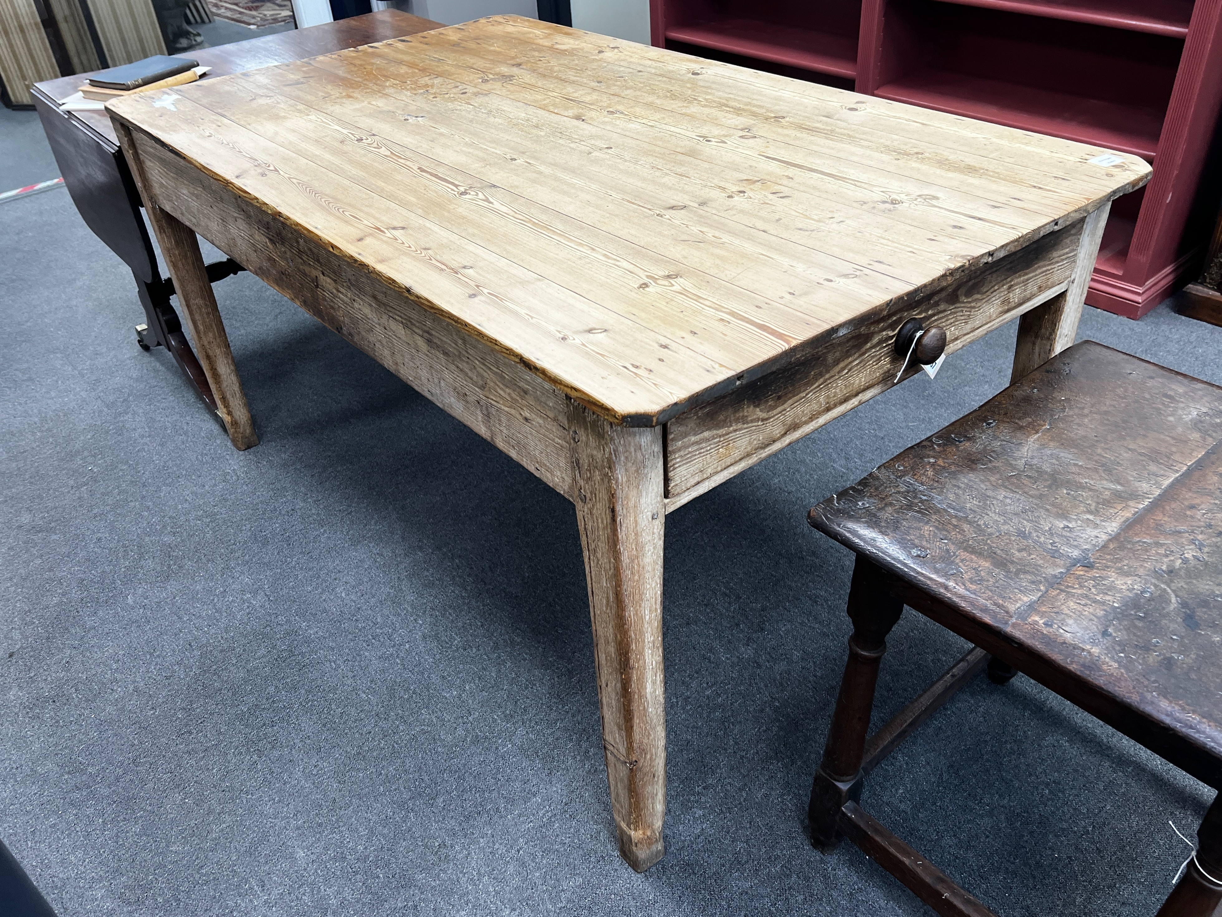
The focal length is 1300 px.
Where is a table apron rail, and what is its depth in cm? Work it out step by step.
Location: (377, 317)
Edge pixels: (135, 141), (571, 456)
Apparent span = sqrt((571 - 135)^2 + (456 - 141)^2) = 538 px
Physical span: about 84.3 cm
Distance from the camera = focal length * physical span / apparent span = 1300 * 84.3 / 538 = 203.7 cm
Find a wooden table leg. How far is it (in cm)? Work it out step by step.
Location: (627, 618)
Edge pixels: (609, 423), (642, 870)
Apparent span = sqrt((642 - 609)^2 + (870 - 423)^2) = 448 px
Physical span: about 62.5 cm
Distance from the camera = focal length * physical span / apparent span = 1300 * 62.5 / 448 = 181.4 cm
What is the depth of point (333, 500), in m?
2.864
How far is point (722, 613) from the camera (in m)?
2.497
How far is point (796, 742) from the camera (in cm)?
224.8
